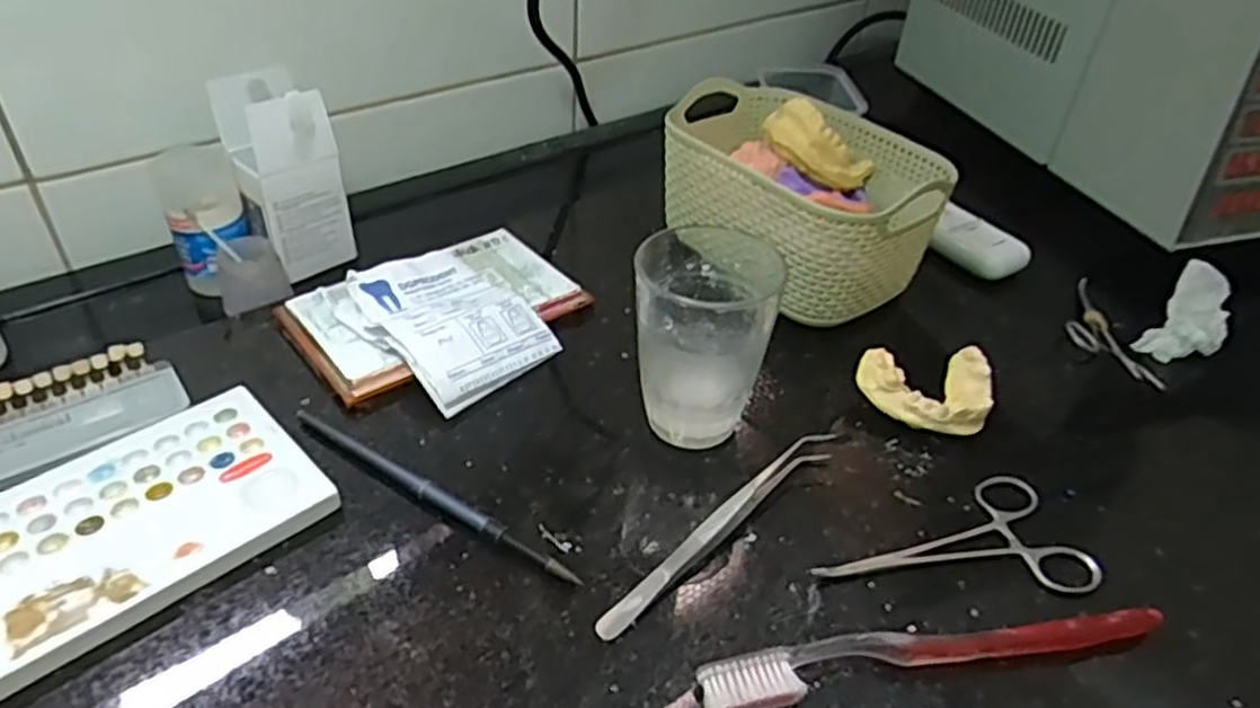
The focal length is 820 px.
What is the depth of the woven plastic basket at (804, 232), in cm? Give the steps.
Edge pixels: (664, 126), (926, 251)
Real span across the line of sight ≈ 18.2 cm
Span in the image = √((926 − 664)² + (251 − 126)²) = 290 px
Depth = focal length × real span ÷ span in the image = 820 × 18.2 ÷ 290 = 51.5 cm
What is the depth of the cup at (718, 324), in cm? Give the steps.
Edge pixels: (707, 225), (707, 449)
Real span across the line of sight ≈ 10.8 cm
Span in the image = 449 − 225 = 224 px
Depth = focal length × real span ÷ span in the image = 820 × 10.8 ÷ 224 = 39.5 cm
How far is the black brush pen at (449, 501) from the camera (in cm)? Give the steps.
Edge pixels: (299, 420), (580, 578)
Real span across the line of sight ≈ 14.5 cm
Span in the image = √((580 − 299)² + (578 − 420)²) = 322 px
Depth = focal length × real span ÷ span in the image = 820 × 14.5 ÷ 322 = 36.9 cm
